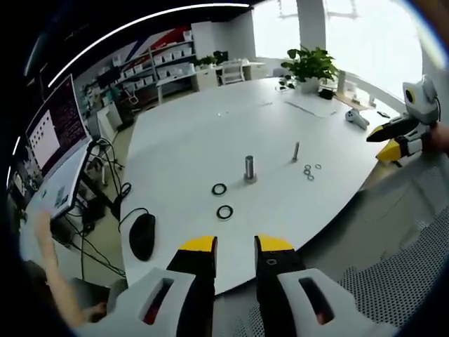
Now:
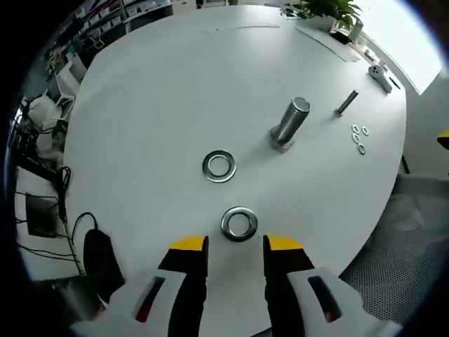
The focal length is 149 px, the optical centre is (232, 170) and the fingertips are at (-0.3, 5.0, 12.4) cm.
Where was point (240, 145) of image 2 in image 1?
[230, 180]
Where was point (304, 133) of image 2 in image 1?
[266, 174]
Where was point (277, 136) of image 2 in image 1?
[247, 175]
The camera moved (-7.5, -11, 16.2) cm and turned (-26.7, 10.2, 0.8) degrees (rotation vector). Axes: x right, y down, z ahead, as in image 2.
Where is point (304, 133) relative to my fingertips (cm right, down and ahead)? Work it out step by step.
In image 1: (266, 174)
Lens distortion: too large to triangulate
Depth by eye ≈ 18.0 cm
Right of the camera ≈ 9.9 cm
Down from the camera ≈ -5.0 cm
From the fingertips = (right, down, depth) − fingertips = (9.9, -5.0, 18.0) − (-0.3, 5.0, 12.4) = (10.2, -10.0, 5.6) cm
Would the fingertips close on that exact spot? no
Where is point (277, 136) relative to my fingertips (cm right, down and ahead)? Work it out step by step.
In image 1: (247, 175)
Lens distortion: small
With the camera's turn undone = (247, 175) rotated by (26.7, -10.2, -0.8) degrees = (220, 101)
Shift in x = 220 − 277 = -57 px
Pixels from centre = 220 − 232 = -12 px
Depth = (focal length × move right − pixels from centre × move ahead) ÷ shift = (149 × (-7.5) − (-12) × 16.2) ÷ (-57) = (-1117.5 − (-194.4)) ÷ (-57) = -923.1 ÷ (-57) = 16.2 cm
Right of the camera ≈ 5.2 cm
Down from the camera ≈ -3.8 cm
From the fingertips = (right, down, depth) − fingertips = (5.2, -3.8, 16.2) − (-0.3, 5.0, 12.4) = (5.5, -8.8, 3.8) cm
Would the fingertips close on that exact spot? no
